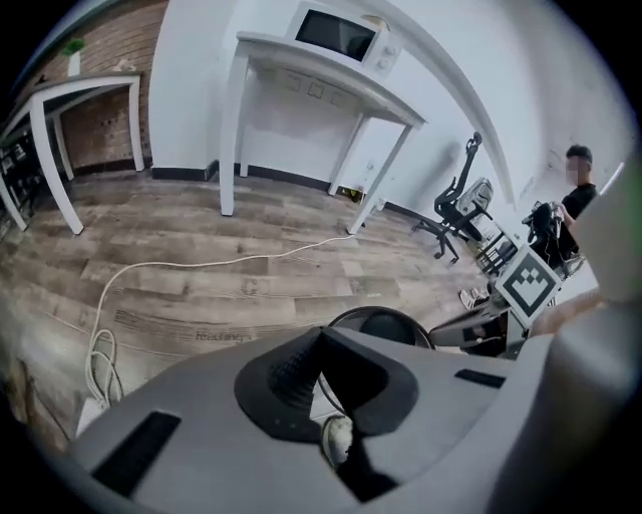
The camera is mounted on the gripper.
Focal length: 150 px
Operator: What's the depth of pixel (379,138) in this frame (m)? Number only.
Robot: 0.969
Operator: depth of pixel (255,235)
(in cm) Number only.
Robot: 66.4
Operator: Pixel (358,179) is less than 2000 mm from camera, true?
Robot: yep
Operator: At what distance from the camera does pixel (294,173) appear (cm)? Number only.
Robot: 109.1
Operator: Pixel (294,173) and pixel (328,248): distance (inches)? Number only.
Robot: 28.4
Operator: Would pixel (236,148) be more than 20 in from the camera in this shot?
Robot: yep
